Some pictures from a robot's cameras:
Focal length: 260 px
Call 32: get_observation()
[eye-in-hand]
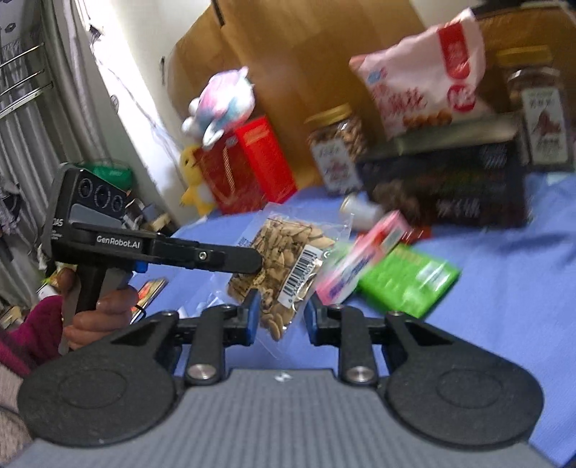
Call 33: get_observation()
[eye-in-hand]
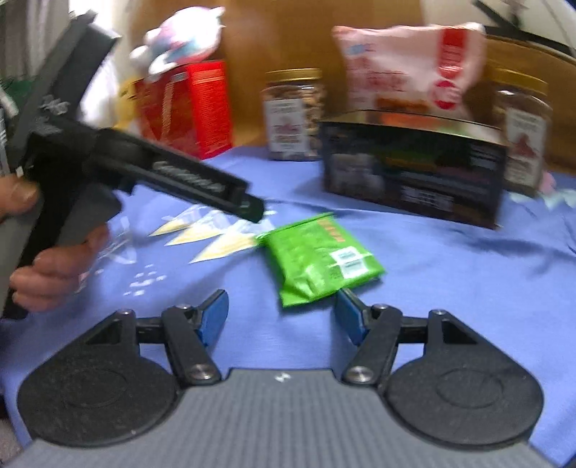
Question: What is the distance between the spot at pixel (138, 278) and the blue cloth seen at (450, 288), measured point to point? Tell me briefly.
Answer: It's about 23.9 cm.

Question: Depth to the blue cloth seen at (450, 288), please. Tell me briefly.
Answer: That's 15.0 cm.

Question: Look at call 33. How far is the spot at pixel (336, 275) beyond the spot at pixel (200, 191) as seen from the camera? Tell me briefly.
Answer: About 2.3 cm.

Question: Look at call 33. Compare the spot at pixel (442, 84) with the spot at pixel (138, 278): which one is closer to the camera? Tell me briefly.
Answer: Going with the spot at pixel (138, 278).

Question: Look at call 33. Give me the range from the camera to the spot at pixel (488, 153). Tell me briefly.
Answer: The depth is 16.8 cm.

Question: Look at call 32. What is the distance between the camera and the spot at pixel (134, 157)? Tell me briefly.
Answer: 86.3 cm, roughly.

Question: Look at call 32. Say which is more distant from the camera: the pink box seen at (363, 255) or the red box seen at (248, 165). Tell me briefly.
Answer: the red box

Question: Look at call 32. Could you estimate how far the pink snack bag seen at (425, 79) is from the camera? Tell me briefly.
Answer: Close to 29.8 cm.

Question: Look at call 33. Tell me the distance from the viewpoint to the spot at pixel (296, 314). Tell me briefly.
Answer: Around 15.6 cm.

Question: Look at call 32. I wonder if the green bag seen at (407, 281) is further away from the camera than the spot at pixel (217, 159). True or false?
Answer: false

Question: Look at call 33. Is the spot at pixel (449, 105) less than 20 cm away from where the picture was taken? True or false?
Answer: false

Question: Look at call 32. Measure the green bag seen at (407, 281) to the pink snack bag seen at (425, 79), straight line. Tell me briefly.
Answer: Around 29.6 cm, point to point.

